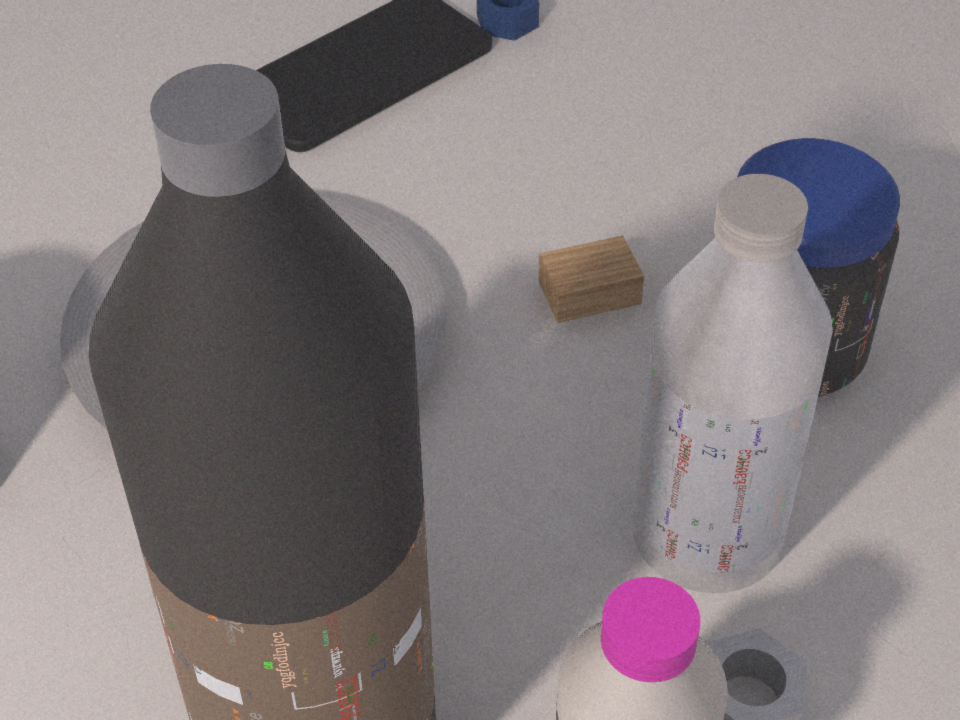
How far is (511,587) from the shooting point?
655 mm

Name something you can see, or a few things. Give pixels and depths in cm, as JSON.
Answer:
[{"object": "nut", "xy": [508, 17], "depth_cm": 88.9}]

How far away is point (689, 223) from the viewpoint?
0.799 metres

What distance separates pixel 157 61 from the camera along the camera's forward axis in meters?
0.890

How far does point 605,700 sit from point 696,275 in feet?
0.501

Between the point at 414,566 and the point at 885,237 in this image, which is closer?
the point at 414,566

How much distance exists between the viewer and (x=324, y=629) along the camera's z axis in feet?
1.538

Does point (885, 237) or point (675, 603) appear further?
point (885, 237)

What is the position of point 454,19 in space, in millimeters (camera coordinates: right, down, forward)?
(-14, -192, 900)

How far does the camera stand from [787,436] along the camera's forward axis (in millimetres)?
585

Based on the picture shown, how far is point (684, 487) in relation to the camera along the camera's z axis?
608 millimetres

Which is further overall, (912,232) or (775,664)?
(912,232)

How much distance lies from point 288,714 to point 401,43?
0.481 meters

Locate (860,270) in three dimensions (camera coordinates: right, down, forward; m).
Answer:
(0.158, -0.037, 0.662)

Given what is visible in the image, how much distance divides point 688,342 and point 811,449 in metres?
0.165

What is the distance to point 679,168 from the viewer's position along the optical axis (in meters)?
0.827

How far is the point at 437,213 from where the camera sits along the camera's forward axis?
2.642ft

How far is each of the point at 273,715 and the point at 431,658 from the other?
7.2 cm
